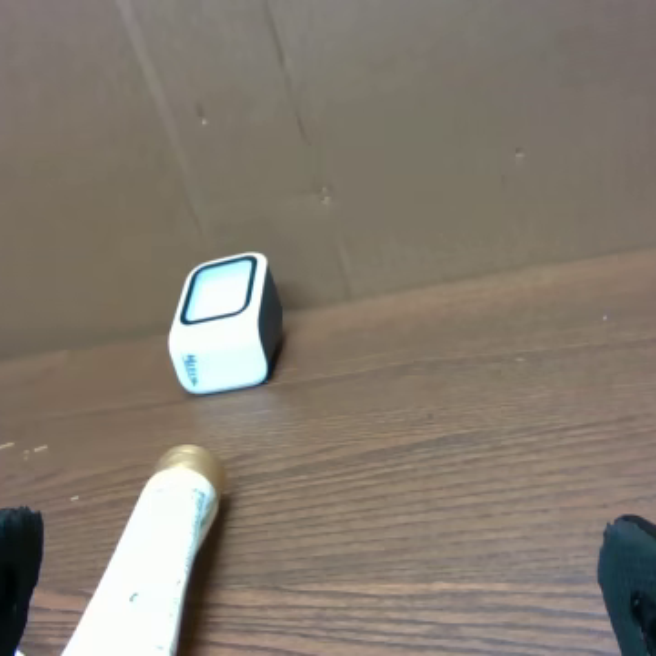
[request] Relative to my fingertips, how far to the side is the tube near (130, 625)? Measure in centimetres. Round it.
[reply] left by 9 cm
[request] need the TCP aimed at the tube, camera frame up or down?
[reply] down
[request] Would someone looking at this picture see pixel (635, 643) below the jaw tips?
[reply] yes
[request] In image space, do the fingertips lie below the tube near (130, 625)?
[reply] no
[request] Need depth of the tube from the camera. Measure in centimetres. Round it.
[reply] approximately 29 cm
